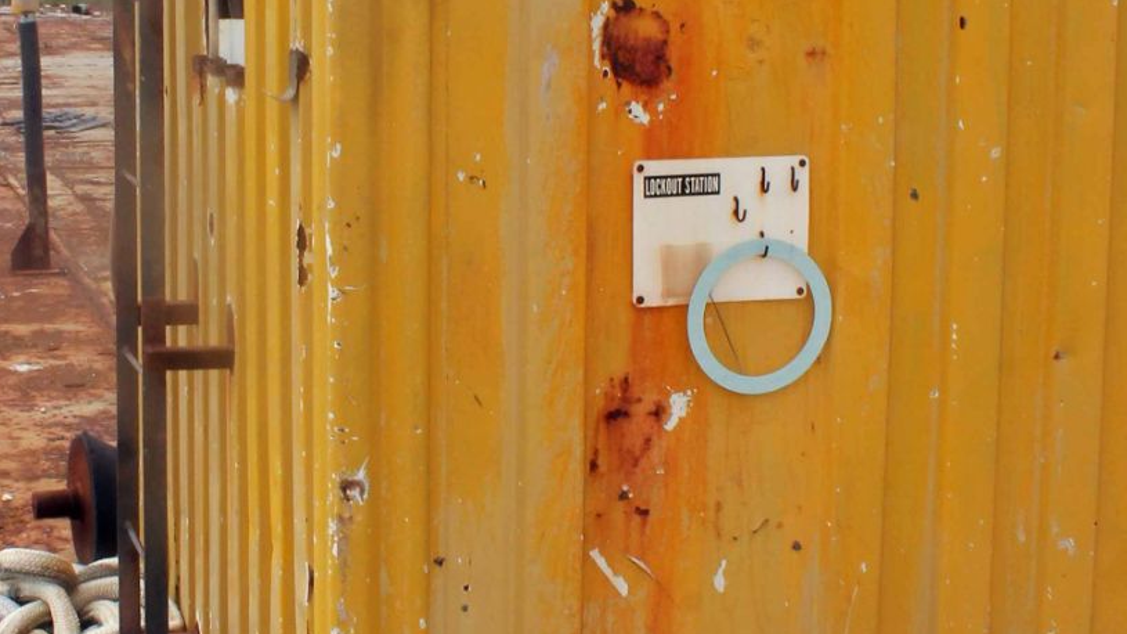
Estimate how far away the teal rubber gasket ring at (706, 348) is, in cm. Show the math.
Edges: (759, 236), (759, 396)
Real span ≈ 28.2 cm
Span in pixels = 396 − 236 = 160 px
Focal length ≈ 2090 px
Distance from the camera = focal length × real span / span in pixels = 2090 × 28.2 / 160 = 368.4 cm
